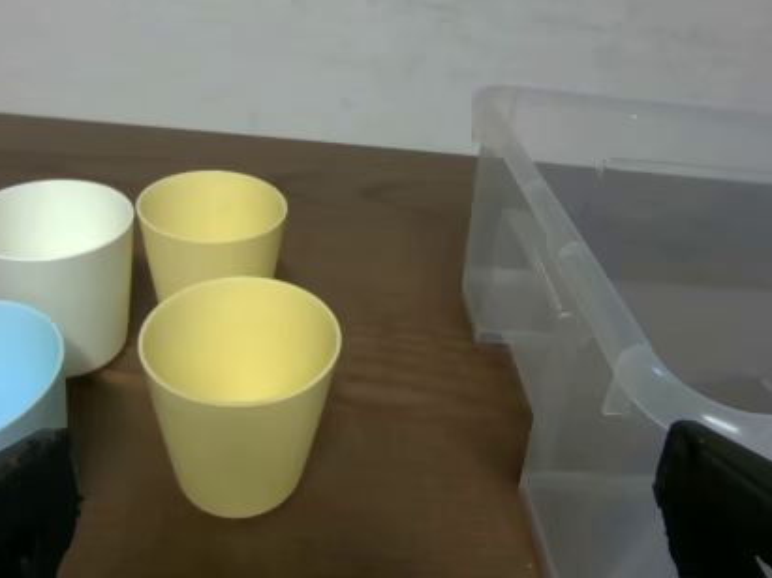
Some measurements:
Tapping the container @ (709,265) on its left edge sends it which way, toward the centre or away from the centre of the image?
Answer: Away from the centre.
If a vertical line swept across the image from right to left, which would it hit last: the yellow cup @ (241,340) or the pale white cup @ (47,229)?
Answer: The pale white cup.
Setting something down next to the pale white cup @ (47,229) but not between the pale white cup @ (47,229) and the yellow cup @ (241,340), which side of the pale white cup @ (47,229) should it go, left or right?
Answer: Left.
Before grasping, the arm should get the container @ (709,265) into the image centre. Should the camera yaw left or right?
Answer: Right.
